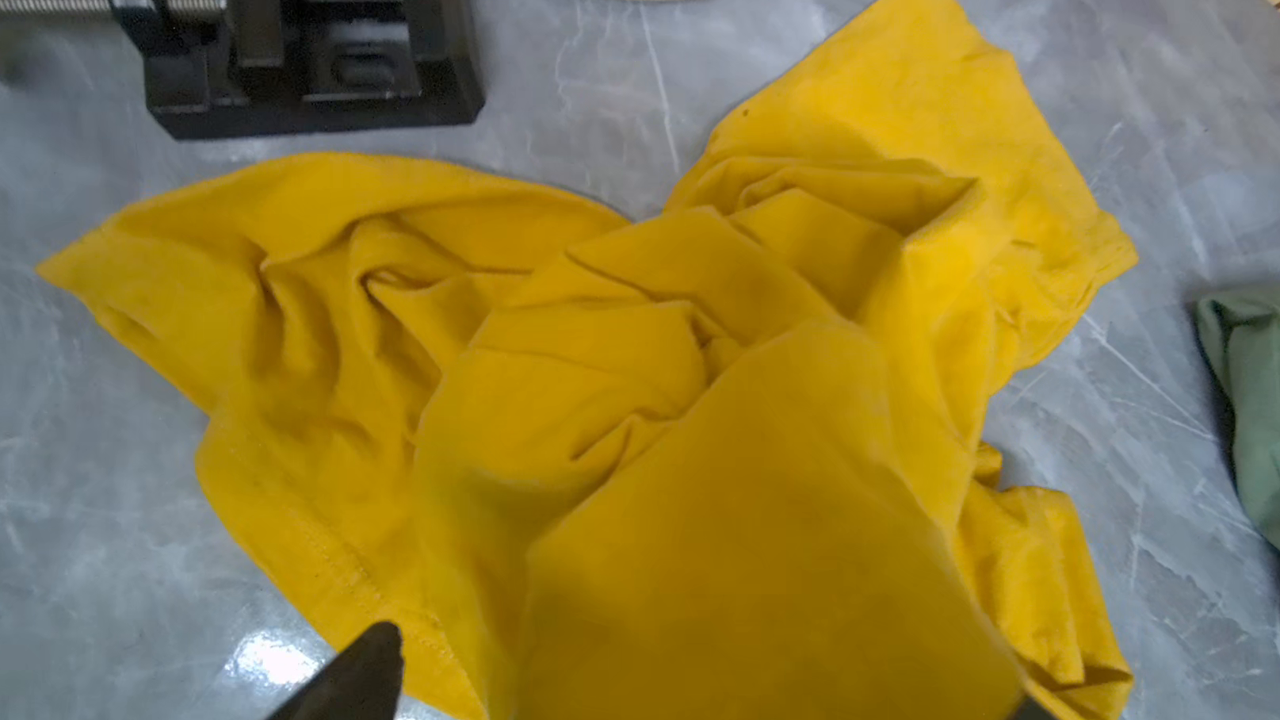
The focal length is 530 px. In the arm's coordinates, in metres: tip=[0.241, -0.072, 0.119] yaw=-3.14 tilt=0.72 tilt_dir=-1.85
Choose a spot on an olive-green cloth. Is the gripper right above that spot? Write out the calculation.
Olive-green cloth: pixel (1270, 334)
Where the gripper would land: (580, 566)
Gap right in the picture ~ 0.329 m
Gap up in the picture ~ 0.092 m
Picture right, in the arm's axes = (cos(yaw), sin(yaw)) = (cos(-3.14), sin(-3.14)) = (-1.000, -0.002)
Picture up, in the arm's axes = (-sin(yaw), cos(yaw)) = (0.002, -1.000)
Move = gap right * picture right + gap up * picture up = 0.329 * (-1.000, -0.002) + 0.092 * (0.002, -1.000) = (-0.329, -0.093) m
New position = tip + move = (0.241, -0.072) + (-0.329, -0.093) = (-0.088, -0.165) m
Distance to move = sqrt((-0.329)**2 + (-0.093)**2) = 0.342 m
Lined up (within 0.02 m)? 0.342 >= 0.02, so no
